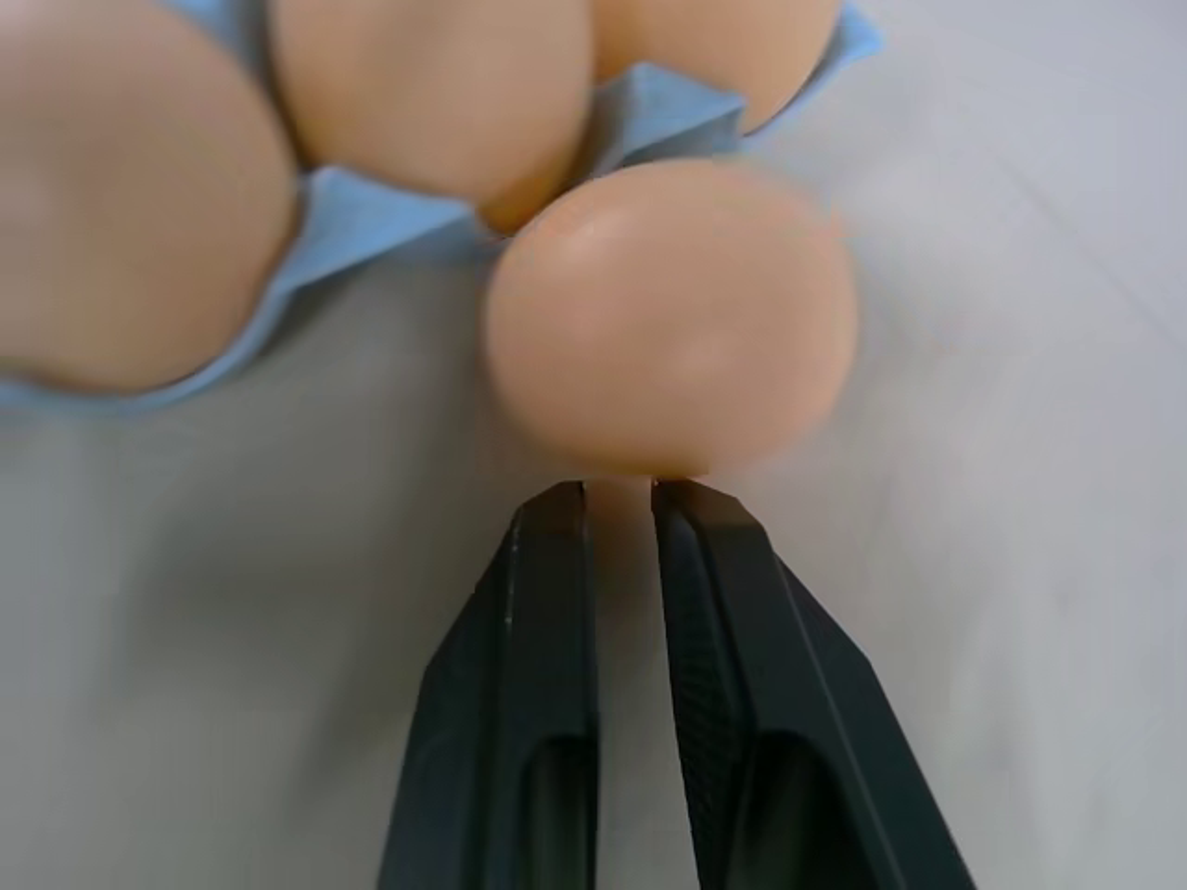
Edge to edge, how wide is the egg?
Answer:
4.7 centimeters
